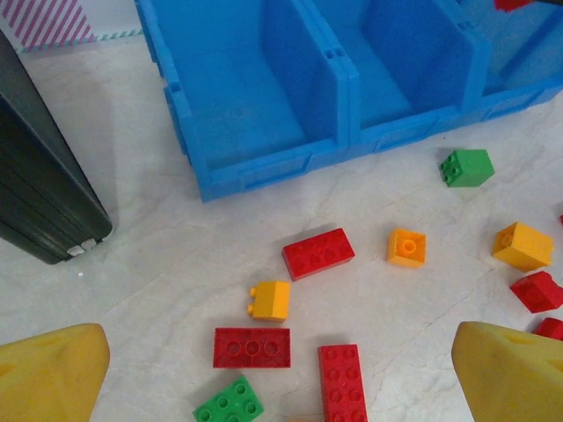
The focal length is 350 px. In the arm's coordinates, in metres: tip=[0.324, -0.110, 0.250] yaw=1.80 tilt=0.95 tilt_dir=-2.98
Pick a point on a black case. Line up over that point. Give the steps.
Black case: pixel (54, 215)
Going straight down, the gripper lands at: (251, 378)
Gap right in the image ≈ -0.150 m
Gap up in the image ≈ 0.104 m
Image right, in the arm's axes = (cos(yaw), sin(yaw)) = (cos(1.80), sin(1.80)) = (-0.227, 0.974)
Image up, in the arm's axes = (-sin(yaw), cos(yaw)) = (-0.974, -0.227)
Move = gap right × image right + gap up × image up = -0.150 × (-0.227, 0.974) + 0.104 × (-0.974, -0.227) = (-0.067, -0.170) m
Target = tip + move = (0.324, -0.110) + (-0.067, -0.170) = (0.257, -0.280) m
Length of the move = √((-0.067)² + (-0.170)²) = 0.183 m
Lined up before the move (within 0.02 m)? 0.183 ≥ 0.02, so no
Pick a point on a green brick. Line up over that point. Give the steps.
Green brick: pixel (468, 167)
Going straight down, the gripper lands at: (251, 378)
Gap right in the image ≈ 0.228 m
Gap up in the image ≈ 0.206 m
Image right, in the arm's axes = (cos(yaw), sin(yaw)) = (cos(1.80), sin(1.80)) = (-0.227, 0.974)
Image up, in the arm's axes = (-sin(yaw), cos(yaw)) = (-0.974, -0.227)
Move = gap right × image right + gap up × image up = 0.228 × (-0.227, 0.974) + 0.206 × (-0.974, -0.227) = (-0.252, 0.175) m
Target = tip + move = (0.324, -0.110) + (-0.252, 0.175) = (0.072, 0.065) m
Length of the move = √((-0.252)² + 0.175²) = 0.307 m
Lined up before the move (within 0.02 m)? 0.307 ≥ 0.02, so no
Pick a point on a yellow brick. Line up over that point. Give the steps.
Yellow brick: pixel (524, 248)
Going straight down, the gripper lands at: (251, 378)
Gap right in the image ≈ 0.265 m
Gap up in the image ≈ 0.115 m
Image right, in the arm's axes = (cos(yaw), sin(yaw)) = (cos(1.80), sin(1.80)) = (-0.227, 0.974)
Image up, in the arm's axes = (-sin(yaw), cos(yaw)) = (-0.974, -0.227)
Move = gap right × image right + gap up × image up = 0.265 × (-0.227, 0.974) + 0.115 × (-0.974, -0.227) = (-0.172, 0.232) m
Target = tip + move = (0.324, -0.110) + (-0.172, 0.232) = (0.152, 0.122) m
Length of the move = √((-0.172)² + 0.232²) = 0.289 m
Lined up before the move (within 0.02 m)? 0.289 ≥ 0.02, so no
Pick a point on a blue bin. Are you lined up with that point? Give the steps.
Blue bin: pixel (284, 88)
Going straight down, the gripper lands at: (251, 378)
Gap right in the image ≈ 0.030 m
Gap up in the image ≈ 0.321 m
Image right, in the arm's axes = (cos(yaw), sin(yaw)) = (cos(1.80), sin(1.80)) = (-0.227, 0.974)
Image up, in the arm's axes = (-sin(yaw), cos(yaw)) = (-0.974, -0.227)
Move = gap right × image right + gap up × image up = 0.030 × (-0.227, 0.974) + 0.321 × (-0.974, -0.227) = (-0.319, -0.044) m
Target = tip + move = (0.324, -0.110) + (-0.319, -0.044) = (0.005, -0.154) m
Length of the move = √((-0.319)² + (-0.044)²) = 0.322 m
Lined up (within 0.02 m)? 0.322 ≥ 0.02, so no
